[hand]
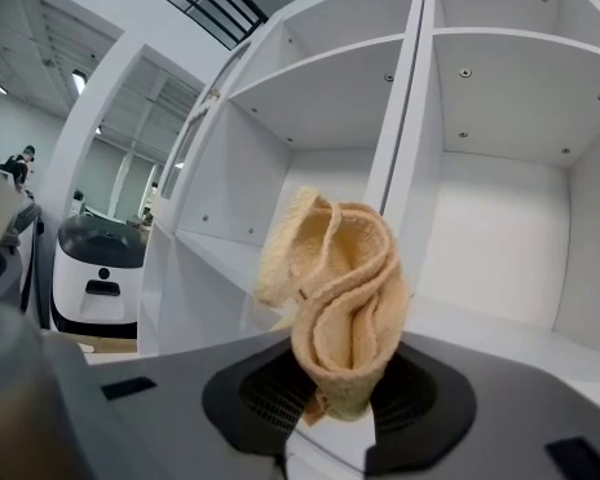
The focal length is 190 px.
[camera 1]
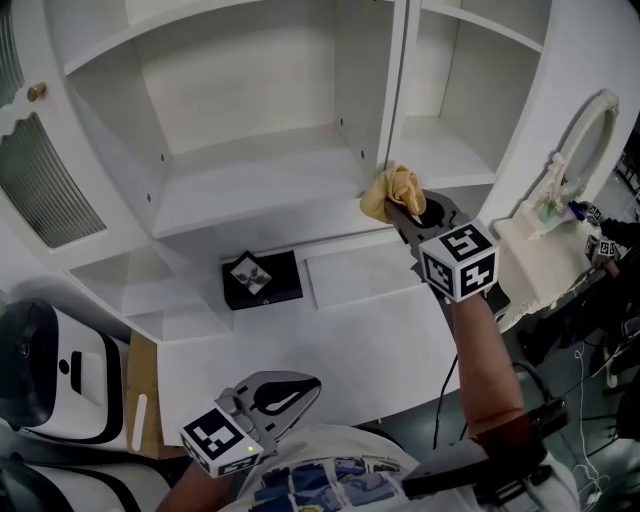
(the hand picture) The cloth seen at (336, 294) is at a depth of 7.3 cm.
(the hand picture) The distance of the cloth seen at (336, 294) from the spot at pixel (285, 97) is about 39.6 cm.
